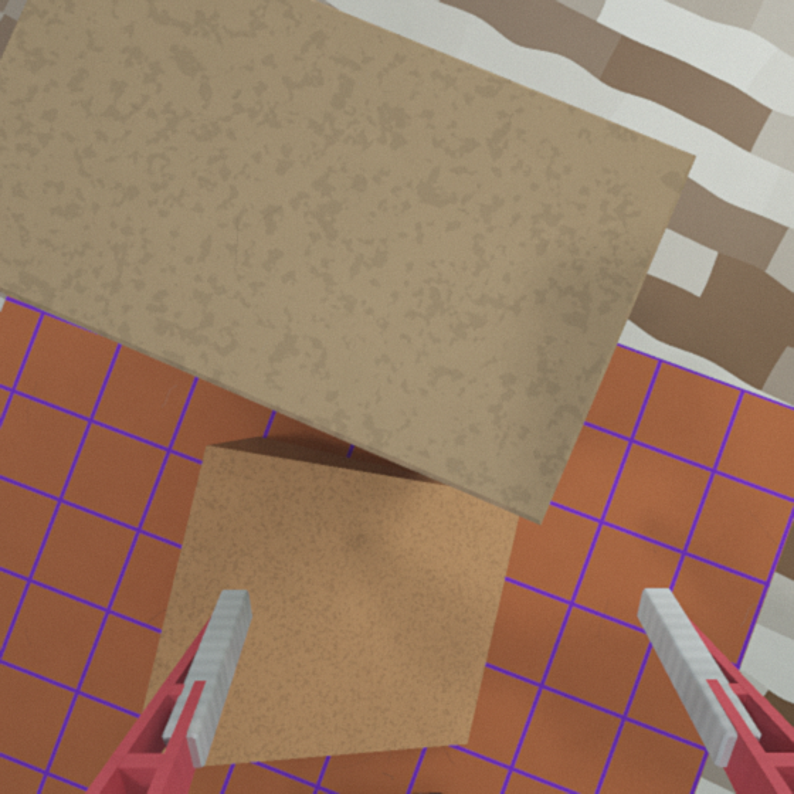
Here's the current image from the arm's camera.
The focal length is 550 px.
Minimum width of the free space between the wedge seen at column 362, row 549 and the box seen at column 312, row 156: 1.3cm
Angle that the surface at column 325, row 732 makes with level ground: 28°
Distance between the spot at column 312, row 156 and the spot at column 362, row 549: 14.5cm
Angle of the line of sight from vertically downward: 2°
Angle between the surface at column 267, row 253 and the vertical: 90°
